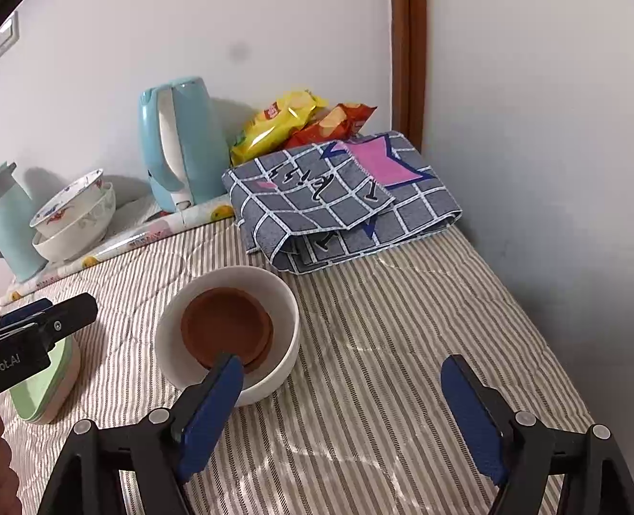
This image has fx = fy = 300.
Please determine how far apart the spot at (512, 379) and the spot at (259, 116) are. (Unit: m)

About 0.525 metres

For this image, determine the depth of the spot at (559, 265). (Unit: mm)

About 301 millimetres

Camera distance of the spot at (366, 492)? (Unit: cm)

About 15.9 centimetres

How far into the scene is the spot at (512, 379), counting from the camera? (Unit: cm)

About 20.3 centimetres

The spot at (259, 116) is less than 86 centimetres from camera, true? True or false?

True

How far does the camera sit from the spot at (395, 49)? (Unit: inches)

About 18.5 inches

